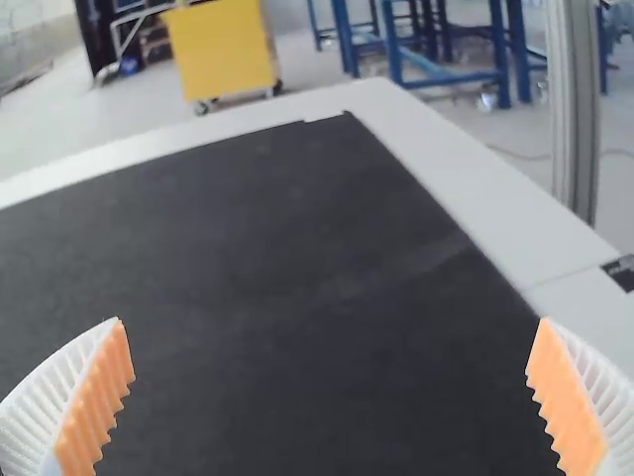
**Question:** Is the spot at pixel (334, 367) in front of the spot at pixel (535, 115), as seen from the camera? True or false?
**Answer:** true

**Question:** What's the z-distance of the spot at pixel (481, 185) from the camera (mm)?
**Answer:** 600mm

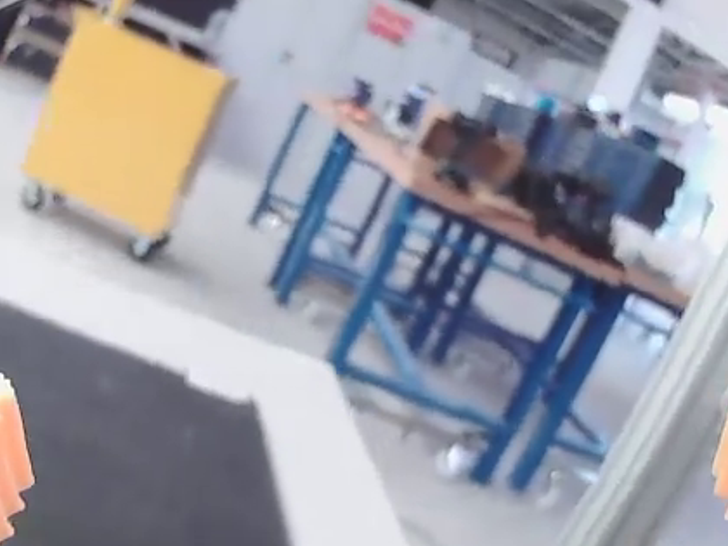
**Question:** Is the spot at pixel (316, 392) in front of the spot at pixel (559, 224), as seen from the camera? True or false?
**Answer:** true

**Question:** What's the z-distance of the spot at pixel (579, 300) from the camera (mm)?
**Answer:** 3261mm

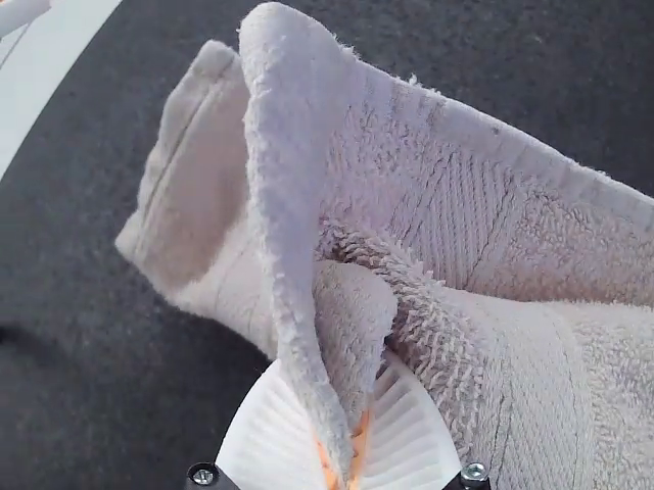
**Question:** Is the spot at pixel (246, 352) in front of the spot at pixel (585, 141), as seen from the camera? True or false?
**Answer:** false

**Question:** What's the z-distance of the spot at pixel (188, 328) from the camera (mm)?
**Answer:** 258mm

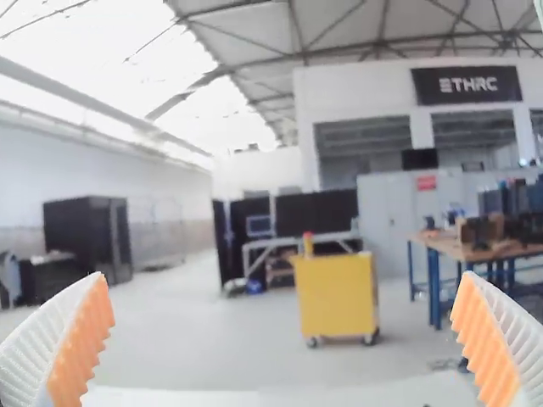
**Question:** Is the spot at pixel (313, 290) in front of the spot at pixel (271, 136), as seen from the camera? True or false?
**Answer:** true

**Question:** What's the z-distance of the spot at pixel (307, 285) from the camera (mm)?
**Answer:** 3786mm

